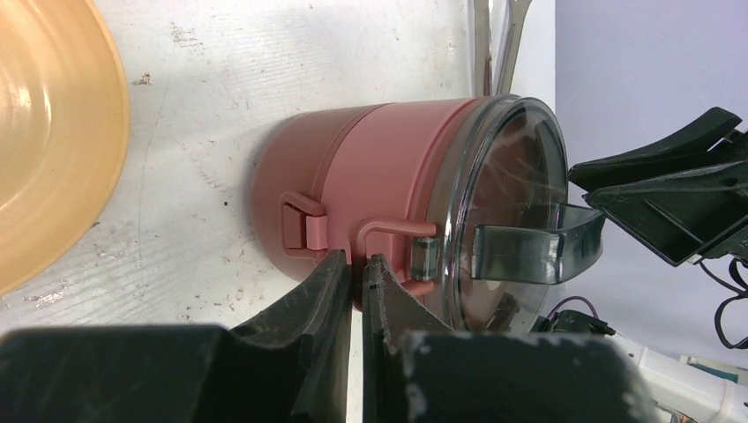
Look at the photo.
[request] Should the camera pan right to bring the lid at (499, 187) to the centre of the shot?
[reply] yes
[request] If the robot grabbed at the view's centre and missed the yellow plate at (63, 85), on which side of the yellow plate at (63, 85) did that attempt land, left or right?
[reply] right
